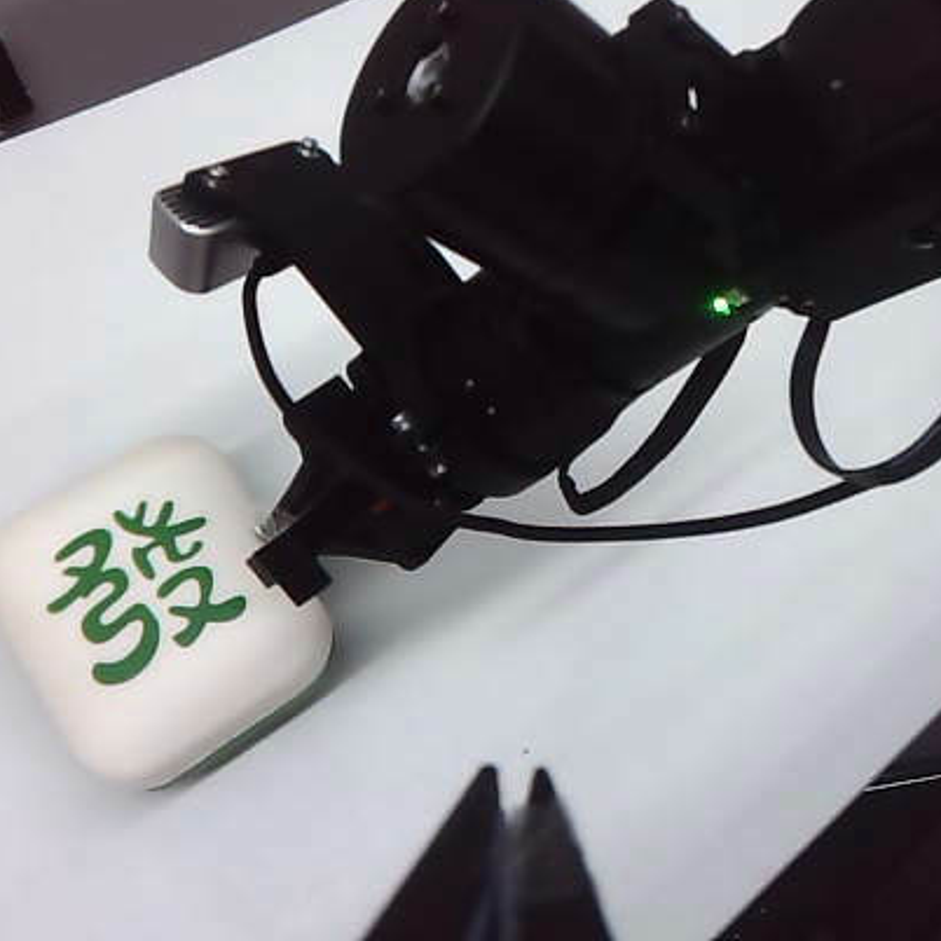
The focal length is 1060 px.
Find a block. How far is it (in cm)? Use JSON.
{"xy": [162, 605], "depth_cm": 34.3}
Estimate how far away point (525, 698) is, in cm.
40.4
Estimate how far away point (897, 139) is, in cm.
22.0
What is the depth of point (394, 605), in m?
0.413
